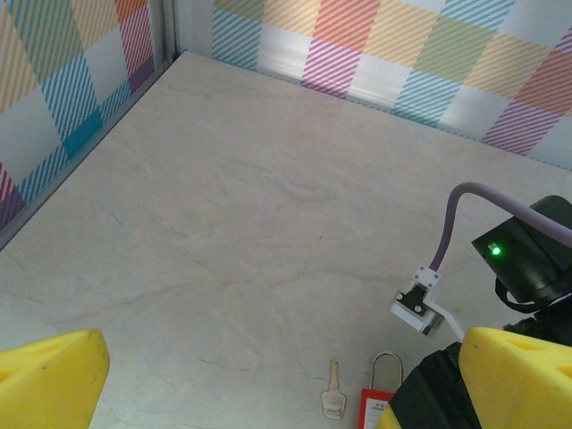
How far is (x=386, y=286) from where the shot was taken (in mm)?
412

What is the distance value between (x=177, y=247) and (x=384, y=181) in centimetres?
30.9

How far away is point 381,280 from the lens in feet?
1.36

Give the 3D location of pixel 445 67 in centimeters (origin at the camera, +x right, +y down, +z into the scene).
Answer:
(26.9, -24.2, 56.8)

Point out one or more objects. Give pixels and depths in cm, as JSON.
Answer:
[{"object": "key", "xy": [332, 400], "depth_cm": 32.6}]

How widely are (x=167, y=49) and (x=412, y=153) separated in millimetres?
474

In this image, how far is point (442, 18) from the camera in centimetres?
51.9

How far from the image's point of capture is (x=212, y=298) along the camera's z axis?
0.37 metres

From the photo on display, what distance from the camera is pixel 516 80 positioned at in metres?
0.56

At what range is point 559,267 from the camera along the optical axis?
23.5 cm

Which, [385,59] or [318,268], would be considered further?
[385,59]

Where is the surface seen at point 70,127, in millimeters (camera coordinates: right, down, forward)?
(-287, -121, 474)

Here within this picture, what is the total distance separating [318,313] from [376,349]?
0.07 metres

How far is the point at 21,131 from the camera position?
0.40 metres

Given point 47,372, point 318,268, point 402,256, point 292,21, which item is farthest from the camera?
point 292,21

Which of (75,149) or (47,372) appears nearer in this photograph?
(47,372)

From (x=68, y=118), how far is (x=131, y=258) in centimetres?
23.3

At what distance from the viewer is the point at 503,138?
0.63 m
